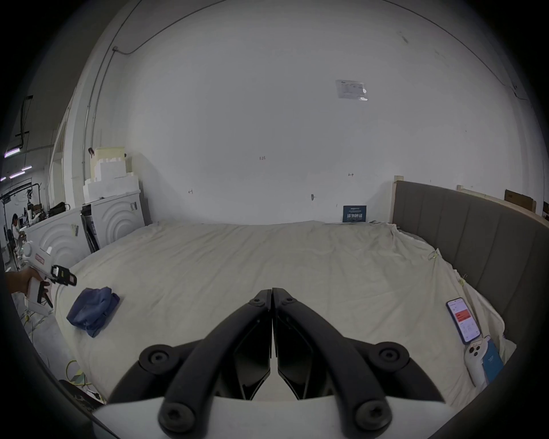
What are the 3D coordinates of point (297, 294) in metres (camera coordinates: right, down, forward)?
(0.066, 0.220, 0.445)

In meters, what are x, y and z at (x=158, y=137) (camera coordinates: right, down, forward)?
(-1.092, -0.777, 1.145)

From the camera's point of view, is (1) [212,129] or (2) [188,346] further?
(1) [212,129]

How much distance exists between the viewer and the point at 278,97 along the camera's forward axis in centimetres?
92.4

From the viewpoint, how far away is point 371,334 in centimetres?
27.3

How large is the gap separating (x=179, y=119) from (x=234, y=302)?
1.46m

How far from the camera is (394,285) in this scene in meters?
0.40

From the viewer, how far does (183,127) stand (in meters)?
1.09

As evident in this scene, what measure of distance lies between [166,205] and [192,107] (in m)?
0.91

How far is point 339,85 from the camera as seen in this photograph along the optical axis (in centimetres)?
82.4

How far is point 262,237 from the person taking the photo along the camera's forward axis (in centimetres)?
87.9

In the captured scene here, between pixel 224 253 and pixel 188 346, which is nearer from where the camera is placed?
pixel 188 346

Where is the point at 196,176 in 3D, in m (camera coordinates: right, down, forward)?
(-0.639, -0.354, 1.190)

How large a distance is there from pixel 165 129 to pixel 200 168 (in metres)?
0.59

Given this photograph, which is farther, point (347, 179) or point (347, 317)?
point (347, 179)

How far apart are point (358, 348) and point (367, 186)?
3.826 feet

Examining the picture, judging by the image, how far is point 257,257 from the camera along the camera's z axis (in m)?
0.67

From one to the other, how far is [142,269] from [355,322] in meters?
0.81

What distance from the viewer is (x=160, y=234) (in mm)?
955

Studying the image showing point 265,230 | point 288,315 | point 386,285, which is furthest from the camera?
point 265,230

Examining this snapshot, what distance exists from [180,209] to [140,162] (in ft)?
2.50

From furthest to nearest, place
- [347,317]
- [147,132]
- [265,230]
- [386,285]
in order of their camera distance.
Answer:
[147,132], [265,230], [386,285], [347,317]

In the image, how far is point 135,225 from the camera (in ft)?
3.78
